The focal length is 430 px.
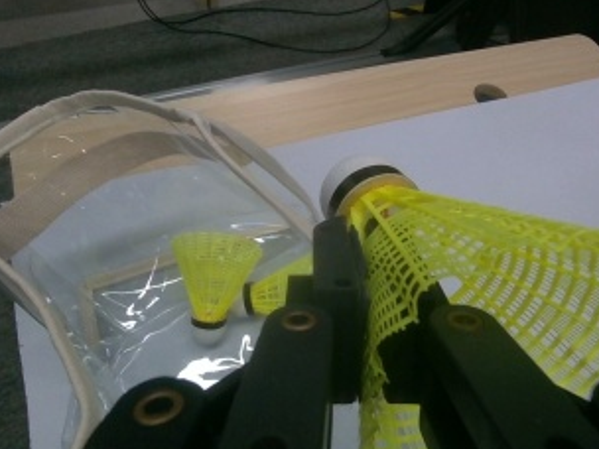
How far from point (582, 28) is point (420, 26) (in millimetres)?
522

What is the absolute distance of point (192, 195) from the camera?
0.395 meters

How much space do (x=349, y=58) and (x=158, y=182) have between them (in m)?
1.302

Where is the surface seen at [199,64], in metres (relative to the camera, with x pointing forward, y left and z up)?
(1.412, 0.325, 0.526)

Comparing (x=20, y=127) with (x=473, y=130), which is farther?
(x=473, y=130)

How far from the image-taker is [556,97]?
535mm

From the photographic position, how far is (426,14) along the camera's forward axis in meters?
1.605

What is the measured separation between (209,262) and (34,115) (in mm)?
140

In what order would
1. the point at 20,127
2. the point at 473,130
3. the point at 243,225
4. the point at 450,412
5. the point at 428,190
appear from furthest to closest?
the point at 473,130 → the point at 428,190 → the point at 243,225 → the point at 20,127 → the point at 450,412

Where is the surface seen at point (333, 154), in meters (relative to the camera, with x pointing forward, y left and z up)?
(0.440, -0.036, 0.072)

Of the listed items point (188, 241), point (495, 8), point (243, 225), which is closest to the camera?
point (188, 241)

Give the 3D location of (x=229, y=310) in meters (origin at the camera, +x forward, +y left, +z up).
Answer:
(0.333, 0.054, -0.066)

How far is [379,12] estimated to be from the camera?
1673 millimetres

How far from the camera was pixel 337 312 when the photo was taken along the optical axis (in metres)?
0.082

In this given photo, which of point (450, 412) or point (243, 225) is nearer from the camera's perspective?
point (450, 412)

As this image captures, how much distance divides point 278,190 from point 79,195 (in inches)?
7.03

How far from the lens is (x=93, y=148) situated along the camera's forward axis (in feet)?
0.908

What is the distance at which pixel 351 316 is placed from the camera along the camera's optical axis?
8.1 centimetres

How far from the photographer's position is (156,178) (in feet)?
1.306

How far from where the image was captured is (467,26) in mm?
1573

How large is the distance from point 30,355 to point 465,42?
1.745 meters

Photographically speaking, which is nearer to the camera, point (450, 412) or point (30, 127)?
point (450, 412)

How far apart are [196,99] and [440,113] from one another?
10.95 inches
